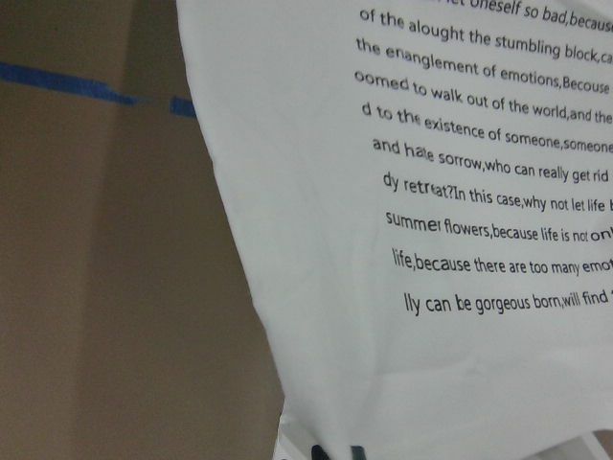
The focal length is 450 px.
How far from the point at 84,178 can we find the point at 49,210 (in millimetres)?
29

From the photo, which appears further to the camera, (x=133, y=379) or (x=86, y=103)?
(x=133, y=379)

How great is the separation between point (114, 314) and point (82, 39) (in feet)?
0.556

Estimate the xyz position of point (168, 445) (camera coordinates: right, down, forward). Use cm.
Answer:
(-9.5, 14.6, 30.5)

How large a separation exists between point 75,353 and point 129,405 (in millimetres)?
50

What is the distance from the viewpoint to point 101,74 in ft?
0.884

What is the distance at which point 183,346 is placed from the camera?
300 mm

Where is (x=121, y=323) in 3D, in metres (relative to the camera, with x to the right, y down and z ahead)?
(-0.121, 0.059, 0.289)

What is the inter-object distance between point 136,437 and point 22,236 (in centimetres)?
15.1

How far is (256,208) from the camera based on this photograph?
22.6cm

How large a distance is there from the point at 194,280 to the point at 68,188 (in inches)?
3.78

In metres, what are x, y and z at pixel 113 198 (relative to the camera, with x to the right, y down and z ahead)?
(-0.122, -0.021, 0.280)

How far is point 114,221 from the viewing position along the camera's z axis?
11.08 inches

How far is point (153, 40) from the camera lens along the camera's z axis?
0.892 ft

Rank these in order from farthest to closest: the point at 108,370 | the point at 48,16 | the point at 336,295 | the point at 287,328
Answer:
the point at 108,370, the point at 48,16, the point at 336,295, the point at 287,328

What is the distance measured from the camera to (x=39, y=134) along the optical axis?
0.876 ft

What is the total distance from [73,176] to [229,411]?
0.187 metres

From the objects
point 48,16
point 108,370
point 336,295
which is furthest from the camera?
point 108,370

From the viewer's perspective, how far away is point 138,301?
0.952 feet

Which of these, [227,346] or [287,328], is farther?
[227,346]

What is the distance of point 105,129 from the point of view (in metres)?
0.275

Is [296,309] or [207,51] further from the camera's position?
[207,51]

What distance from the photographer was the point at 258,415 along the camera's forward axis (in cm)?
31.8
